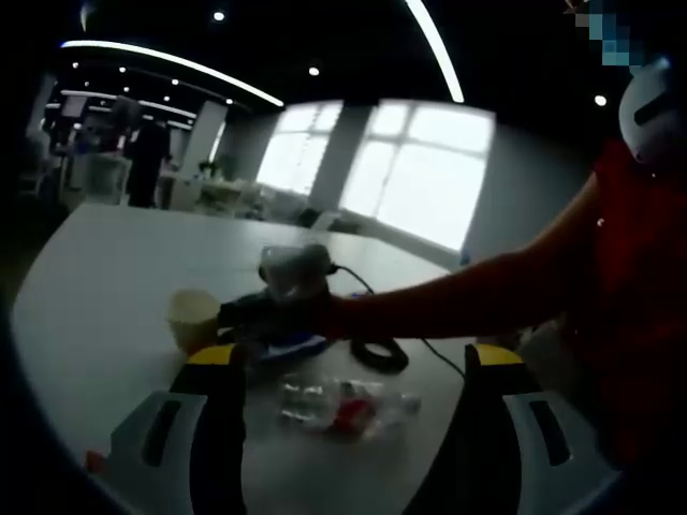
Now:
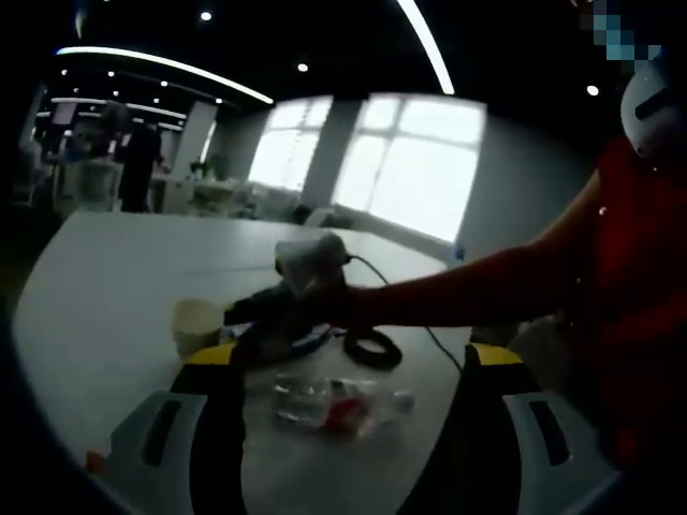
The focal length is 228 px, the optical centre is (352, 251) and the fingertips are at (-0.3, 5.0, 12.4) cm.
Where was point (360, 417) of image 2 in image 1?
[368, 418]
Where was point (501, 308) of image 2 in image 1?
[498, 315]
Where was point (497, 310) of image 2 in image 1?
[493, 317]
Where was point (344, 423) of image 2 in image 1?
[351, 423]
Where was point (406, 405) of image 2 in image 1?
[413, 407]
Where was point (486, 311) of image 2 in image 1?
[482, 318]
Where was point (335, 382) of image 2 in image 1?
[344, 383]
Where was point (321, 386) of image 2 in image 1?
[330, 387]
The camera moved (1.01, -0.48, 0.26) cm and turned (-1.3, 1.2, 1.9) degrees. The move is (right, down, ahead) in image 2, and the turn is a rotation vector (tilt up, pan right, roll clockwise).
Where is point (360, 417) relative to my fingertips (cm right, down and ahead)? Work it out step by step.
In image 1: (368, 418)
Lens distortion: too large to triangulate
Depth ~ 20.2 cm
Right of the camera ~ 0.9 cm
Down from the camera ~ 18.2 cm
Offset = (right, down, depth) - fingertips = (0.9, 18.2, 20.2) - (-0.3, 5.0, 12.4) = (1.2, 13.2, 7.8) cm
Between the fingers? no
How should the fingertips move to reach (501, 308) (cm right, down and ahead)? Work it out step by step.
In image 1: (498, 315)
Lens distortion: too large to triangulate
Depth ~ 21.3 cm
Right of the camera ~ 17.0 cm
Down from the camera ~ 6.4 cm
Offset = (right, down, depth) - fingertips = (17.0, 6.4, 21.3) - (-0.3, 5.0, 12.4) = (17.3, 1.4, 8.9) cm
Between the fingers? no
